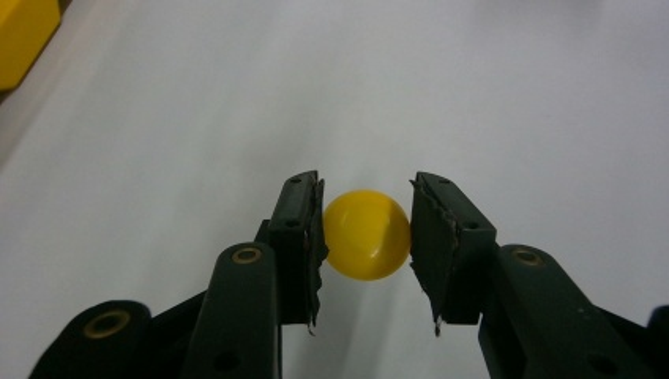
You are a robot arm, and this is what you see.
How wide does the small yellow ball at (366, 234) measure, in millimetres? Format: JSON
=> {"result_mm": 23}
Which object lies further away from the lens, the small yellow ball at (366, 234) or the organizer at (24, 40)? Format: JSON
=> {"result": "organizer"}
